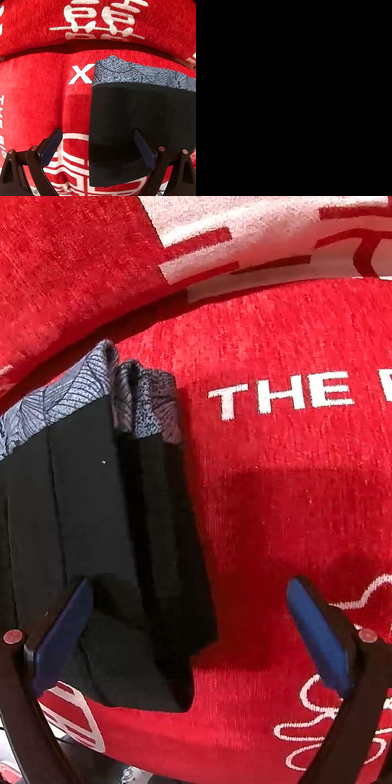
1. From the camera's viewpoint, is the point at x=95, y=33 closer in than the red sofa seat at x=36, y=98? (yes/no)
Yes.
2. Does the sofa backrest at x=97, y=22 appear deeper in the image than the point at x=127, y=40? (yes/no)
No.
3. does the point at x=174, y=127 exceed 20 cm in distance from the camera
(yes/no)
No.
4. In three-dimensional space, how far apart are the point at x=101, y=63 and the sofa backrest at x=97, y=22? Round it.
Around 9 cm.
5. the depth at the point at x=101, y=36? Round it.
Around 16 cm.
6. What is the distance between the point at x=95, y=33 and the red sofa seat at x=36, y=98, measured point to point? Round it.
Around 19 cm.
